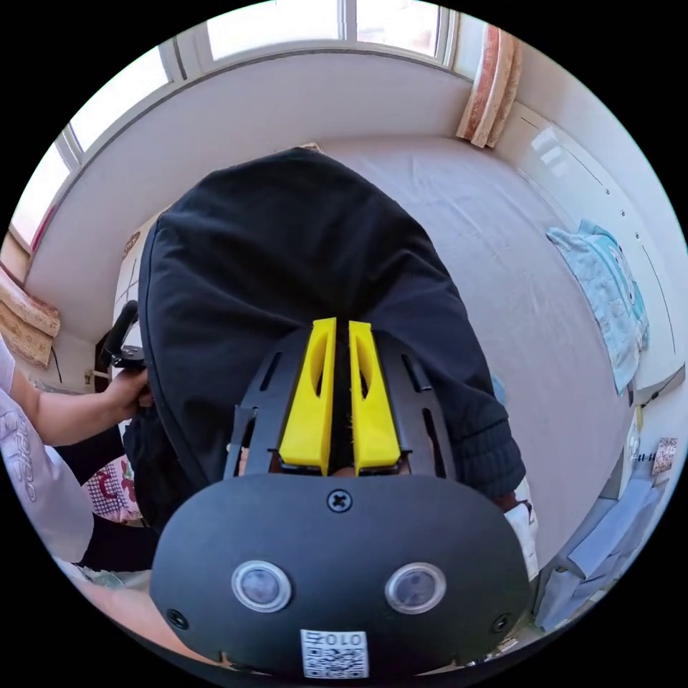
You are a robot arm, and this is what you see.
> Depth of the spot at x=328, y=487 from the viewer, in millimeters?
47 mm, roughly.
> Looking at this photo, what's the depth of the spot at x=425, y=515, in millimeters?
It's 40 mm away.
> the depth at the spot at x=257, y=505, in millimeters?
It's about 42 mm away.
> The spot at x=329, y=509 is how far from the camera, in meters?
Estimated at 0.043 m.
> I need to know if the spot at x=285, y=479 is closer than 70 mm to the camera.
yes
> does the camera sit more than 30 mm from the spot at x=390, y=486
yes
